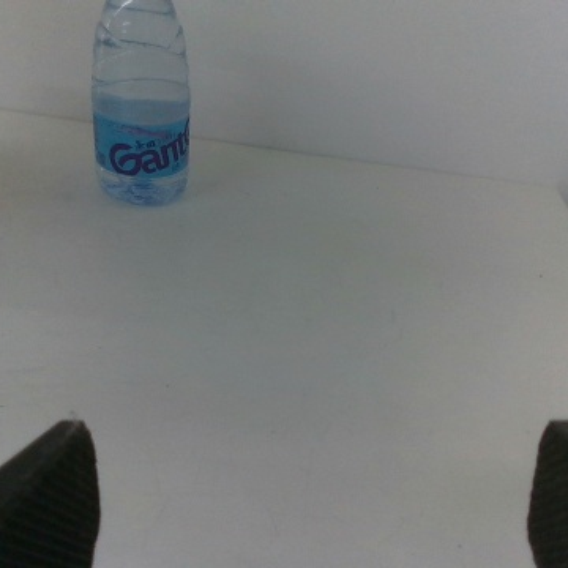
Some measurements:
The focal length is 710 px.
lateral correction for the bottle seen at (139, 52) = left
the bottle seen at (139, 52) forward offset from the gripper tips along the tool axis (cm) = 38
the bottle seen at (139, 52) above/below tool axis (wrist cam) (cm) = 5 up
